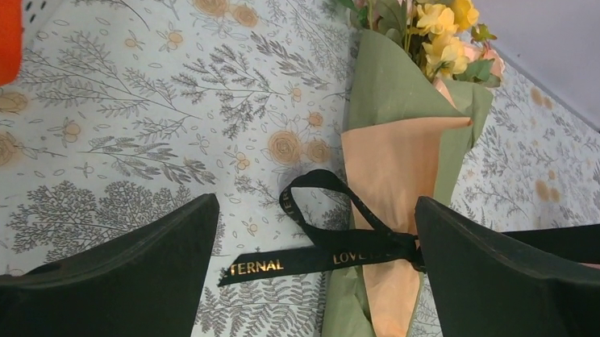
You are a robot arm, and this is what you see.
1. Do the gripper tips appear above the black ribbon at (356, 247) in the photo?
Yes
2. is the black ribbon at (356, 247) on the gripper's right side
Yes
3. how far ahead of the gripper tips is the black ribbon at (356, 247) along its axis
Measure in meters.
0.071
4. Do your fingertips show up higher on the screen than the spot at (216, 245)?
Yes
